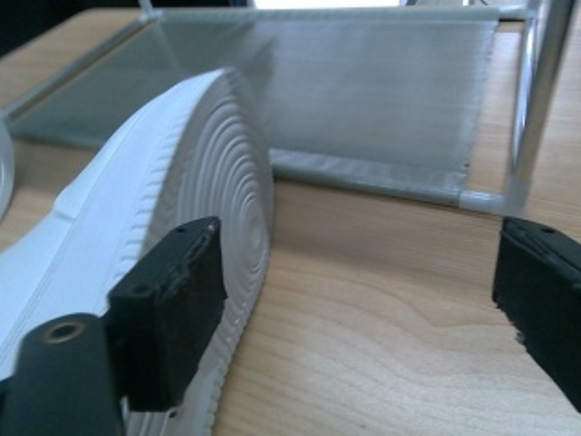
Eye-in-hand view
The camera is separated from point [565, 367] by 2.8 inches.
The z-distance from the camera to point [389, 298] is 7.9 inches.
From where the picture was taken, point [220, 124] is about 6.9 inches away.
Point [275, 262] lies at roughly 9.2 inches from the camera.
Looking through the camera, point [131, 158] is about 5.7 inches away.
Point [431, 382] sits 6.7 inches from the camera.
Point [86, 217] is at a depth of 5.3 inches.
